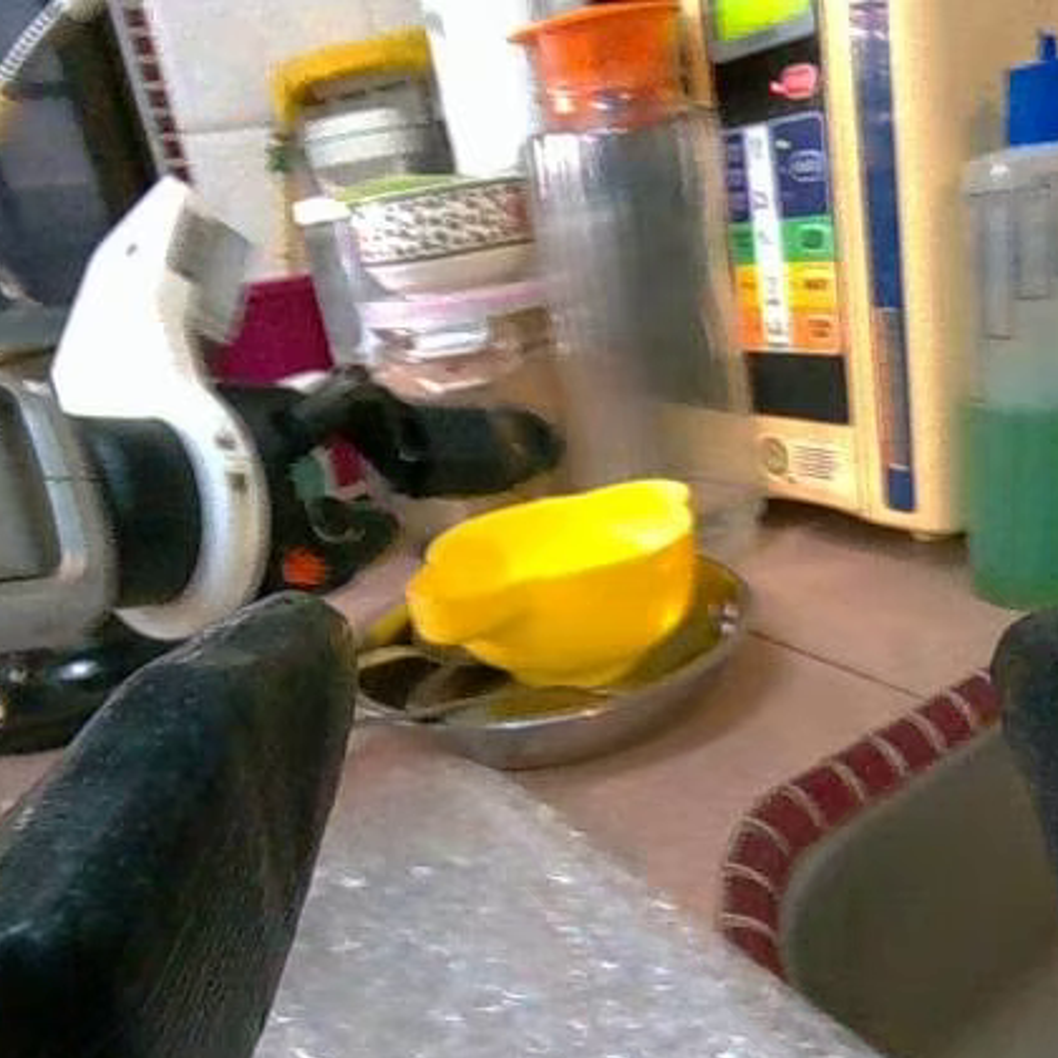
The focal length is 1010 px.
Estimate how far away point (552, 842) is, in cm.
27.6
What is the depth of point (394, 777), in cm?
32.3
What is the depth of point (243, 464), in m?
0.244
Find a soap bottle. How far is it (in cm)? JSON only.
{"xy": [1056, 200], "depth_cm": 33.6}
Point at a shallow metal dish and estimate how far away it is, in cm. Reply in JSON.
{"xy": [510, 729], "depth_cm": 33.0}
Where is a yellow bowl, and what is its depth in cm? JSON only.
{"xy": [560, 590], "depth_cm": 35.0}
